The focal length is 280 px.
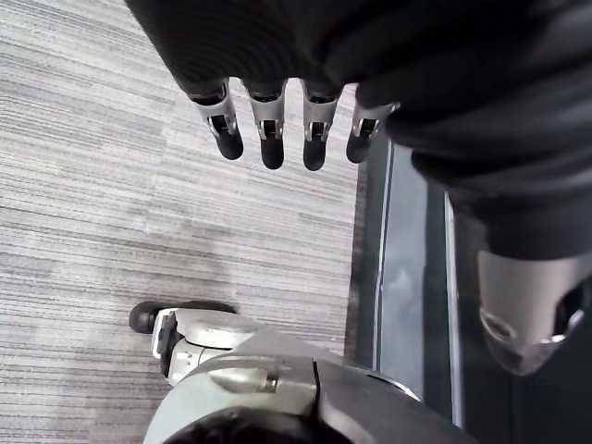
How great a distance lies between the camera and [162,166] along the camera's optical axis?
1.855 feet

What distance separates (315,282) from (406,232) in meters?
0.22

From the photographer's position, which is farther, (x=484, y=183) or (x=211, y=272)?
(x=211, y=272)

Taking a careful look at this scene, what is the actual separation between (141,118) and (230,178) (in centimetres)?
20.5

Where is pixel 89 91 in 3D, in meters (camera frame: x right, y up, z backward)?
(-0.415, 0.267, -0.541)

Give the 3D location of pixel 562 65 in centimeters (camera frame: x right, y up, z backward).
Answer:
(4.2, 2.7, -4.5)

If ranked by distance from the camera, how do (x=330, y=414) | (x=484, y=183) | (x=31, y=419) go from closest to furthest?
(x=484, y=183), (x=330, y=414), (x=31, y=419)

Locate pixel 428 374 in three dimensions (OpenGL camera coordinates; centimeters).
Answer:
(23.6, -27.5, -54.2)

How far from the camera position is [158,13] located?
65mm

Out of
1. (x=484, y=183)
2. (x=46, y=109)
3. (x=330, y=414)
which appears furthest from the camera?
(x=46, y=109)

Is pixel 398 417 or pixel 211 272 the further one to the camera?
pixel 211 272

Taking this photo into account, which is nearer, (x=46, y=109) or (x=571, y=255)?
(x=571, y=255)

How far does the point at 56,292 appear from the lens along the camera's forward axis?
47.5cm

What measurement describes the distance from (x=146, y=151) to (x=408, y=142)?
609mm

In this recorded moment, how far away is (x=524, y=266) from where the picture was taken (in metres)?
0.08

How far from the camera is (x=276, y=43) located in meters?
0.07

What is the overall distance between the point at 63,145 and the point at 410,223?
0.68 metres

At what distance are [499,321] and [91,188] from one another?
2.076 ft

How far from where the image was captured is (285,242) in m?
0.63

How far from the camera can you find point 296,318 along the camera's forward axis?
23.94 inches

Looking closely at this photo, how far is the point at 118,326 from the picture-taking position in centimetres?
49.6

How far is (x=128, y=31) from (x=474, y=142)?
0.77 m

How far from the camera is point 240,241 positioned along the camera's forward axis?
59.5 cm
